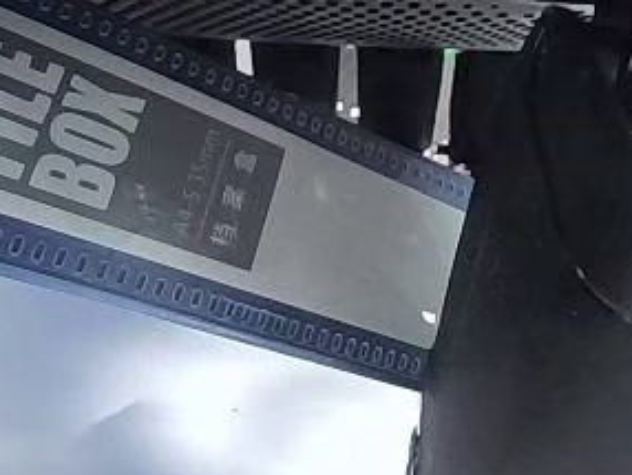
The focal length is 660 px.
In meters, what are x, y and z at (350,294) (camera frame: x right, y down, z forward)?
(0.005, 0.008, 0.092)

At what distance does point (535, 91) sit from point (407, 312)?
5.1 centimetres

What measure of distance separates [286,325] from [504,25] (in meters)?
0.05

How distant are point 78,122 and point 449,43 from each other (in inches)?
2.07

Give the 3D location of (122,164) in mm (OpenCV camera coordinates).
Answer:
(-24, -9, 86)

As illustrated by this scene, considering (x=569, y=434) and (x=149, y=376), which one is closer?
(x=569, y=434)

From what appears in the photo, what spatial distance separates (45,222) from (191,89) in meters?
0.02

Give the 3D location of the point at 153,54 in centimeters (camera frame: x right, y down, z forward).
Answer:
(-2.0, -2.4, 8.9)

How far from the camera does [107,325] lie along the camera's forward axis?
0.09 meters

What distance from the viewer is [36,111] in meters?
0.08

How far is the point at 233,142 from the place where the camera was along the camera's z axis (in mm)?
92

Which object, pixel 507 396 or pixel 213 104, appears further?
pixel 213 104

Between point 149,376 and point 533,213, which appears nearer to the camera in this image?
point 533,213

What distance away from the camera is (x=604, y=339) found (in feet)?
0.14

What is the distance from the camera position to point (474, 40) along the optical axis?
9.6cm

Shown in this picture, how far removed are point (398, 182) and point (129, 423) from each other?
0.06 meters

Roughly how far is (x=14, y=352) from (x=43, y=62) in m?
0.04

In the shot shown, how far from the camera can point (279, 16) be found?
9.0 centimetres

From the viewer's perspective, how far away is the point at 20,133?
8.3 centimetres

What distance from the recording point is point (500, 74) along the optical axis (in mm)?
111

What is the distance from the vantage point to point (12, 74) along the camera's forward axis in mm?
82
